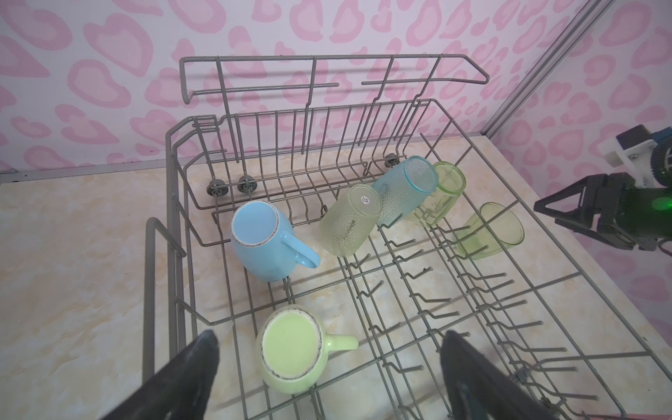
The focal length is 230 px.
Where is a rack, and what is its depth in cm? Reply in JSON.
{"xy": [302, 169], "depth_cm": 51.2}
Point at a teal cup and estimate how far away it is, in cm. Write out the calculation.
Pixel: (269, 251)
Opposite edges: (244, 266), (291, 226)
Size in pixels = sqrt((291 - 244)**2 + (266 - 226)**2) = 62 px
Physical size ~ 7.4 cm
Distance from the camera = focal length * physical size / size in pixels = 230 * 7.4 / 62 = 27.5 cm
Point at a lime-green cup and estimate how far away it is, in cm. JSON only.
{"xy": [295, 344], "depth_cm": 21.5}
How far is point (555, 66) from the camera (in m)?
0.598
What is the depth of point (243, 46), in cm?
38.0
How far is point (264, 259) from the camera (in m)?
0.277
